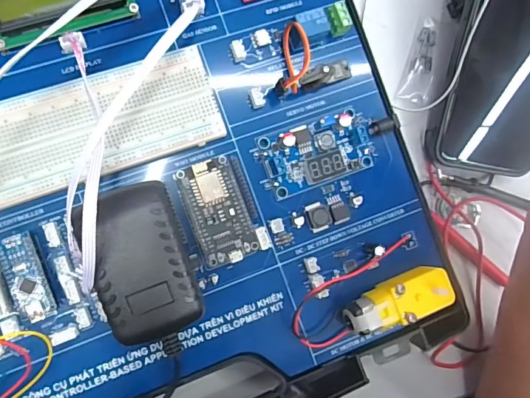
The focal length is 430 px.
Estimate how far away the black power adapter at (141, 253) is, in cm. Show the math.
Endpoints: (111, 189), (160, 339)
Physical span ~ 8.4 cm
Span in pixels = sqrt((160 - 111)**2 + (339 - 189)**2) = 158 px
Distance from the camera = focal length * physical span / span in pixels = 430 * 8.4 / 158 = 22.9 cm
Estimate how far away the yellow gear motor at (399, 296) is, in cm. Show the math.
Endpoints: (348, 323), (450, 280)
Physical span ~ 6.6 cm
Span in pixels = sqrt((450 - 348)**2 + (323 - 280)**2) = 111 px
Distance from the camera = focal length * physical span / span in pixels = 430 * 6.6 / 111 = 25.6 cm
